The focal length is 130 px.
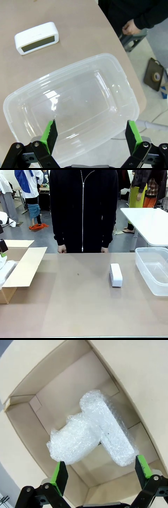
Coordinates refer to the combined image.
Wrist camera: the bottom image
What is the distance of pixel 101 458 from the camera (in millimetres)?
347

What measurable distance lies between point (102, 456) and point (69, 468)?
111 millimetres

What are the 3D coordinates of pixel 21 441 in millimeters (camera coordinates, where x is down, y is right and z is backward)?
(42, -151, -281)

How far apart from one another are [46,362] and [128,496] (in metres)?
0.35

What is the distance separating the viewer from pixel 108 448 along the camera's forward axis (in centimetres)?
25.1

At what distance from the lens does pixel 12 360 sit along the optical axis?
0.774 feet

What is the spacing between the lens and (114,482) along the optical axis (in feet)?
1.12

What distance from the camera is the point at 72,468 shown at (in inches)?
15.04

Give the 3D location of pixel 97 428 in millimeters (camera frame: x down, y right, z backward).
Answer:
(9, 27, -245)

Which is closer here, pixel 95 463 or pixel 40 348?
pixel 40 348

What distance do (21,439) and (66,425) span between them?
6.14 inches

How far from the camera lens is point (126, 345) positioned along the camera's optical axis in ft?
0.54

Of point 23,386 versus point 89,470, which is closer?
point 23,386

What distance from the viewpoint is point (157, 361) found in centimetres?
15.6

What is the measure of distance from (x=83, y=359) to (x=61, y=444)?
8.60 inches

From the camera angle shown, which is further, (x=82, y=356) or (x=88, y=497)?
(x=88, y=497)

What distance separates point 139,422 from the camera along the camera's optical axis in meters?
0.29
